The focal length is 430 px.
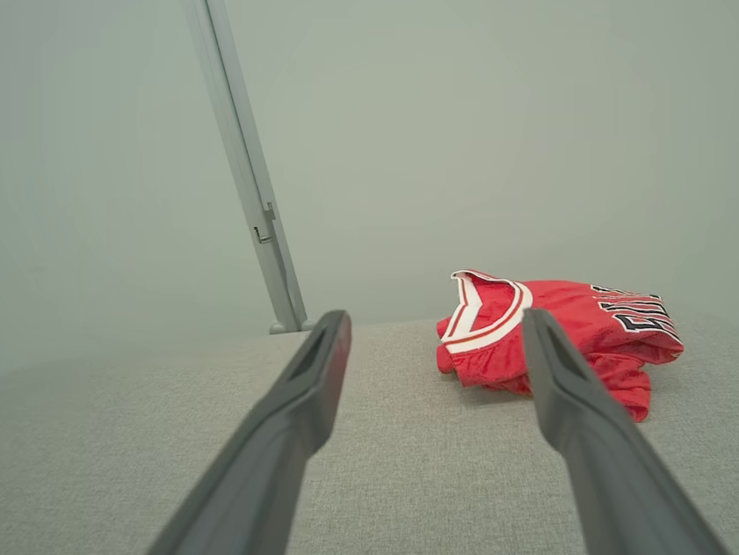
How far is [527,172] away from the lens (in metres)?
0.725

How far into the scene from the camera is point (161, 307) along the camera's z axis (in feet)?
3.128

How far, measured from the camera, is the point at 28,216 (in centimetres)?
92.9

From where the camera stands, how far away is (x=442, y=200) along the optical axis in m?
0.773

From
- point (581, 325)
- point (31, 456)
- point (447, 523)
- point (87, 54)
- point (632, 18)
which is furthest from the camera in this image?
point (87, 54)

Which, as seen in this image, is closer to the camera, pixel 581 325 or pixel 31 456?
pixel 581 325

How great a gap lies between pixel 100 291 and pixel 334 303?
497 mm

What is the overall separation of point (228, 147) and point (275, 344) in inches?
16.56

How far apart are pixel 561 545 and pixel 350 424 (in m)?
0.190

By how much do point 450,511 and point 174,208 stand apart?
785 mm

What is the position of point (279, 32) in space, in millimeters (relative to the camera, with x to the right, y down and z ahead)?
(-145, -407, 740)

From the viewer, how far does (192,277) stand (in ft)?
3.013

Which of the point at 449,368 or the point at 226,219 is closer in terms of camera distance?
the point at 449,368

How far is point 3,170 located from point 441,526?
3.437 feet

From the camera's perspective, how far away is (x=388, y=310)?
0.870 metres

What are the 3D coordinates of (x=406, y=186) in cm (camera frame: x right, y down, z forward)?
(7.0, -16.3, 77.9)

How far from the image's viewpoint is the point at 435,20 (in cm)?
68.2

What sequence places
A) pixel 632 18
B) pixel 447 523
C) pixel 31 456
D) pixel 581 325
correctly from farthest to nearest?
pixel 632 18
pixel 31 456
pixel 581 325
pixel 447 523

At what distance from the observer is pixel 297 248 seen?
86.4cm

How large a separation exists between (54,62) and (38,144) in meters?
0.157

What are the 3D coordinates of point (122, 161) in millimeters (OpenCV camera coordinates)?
(-455, -216, 857)

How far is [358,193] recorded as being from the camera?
802 mm

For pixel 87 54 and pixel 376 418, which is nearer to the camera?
pixel 376 418
